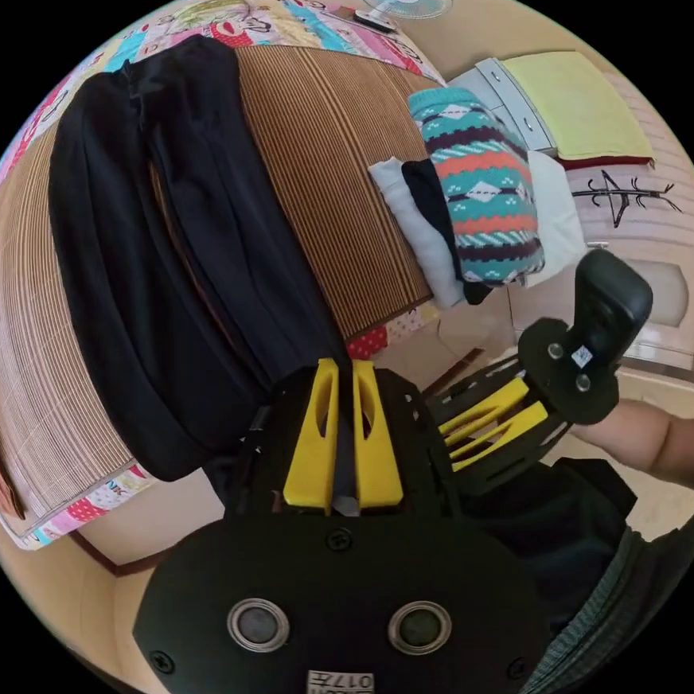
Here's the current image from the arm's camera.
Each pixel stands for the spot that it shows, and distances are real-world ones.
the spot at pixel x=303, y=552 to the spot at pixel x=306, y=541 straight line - 3mm
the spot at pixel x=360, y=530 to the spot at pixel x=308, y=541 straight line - 14mm
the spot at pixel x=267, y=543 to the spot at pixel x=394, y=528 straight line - 33mm
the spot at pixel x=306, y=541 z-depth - 41mm
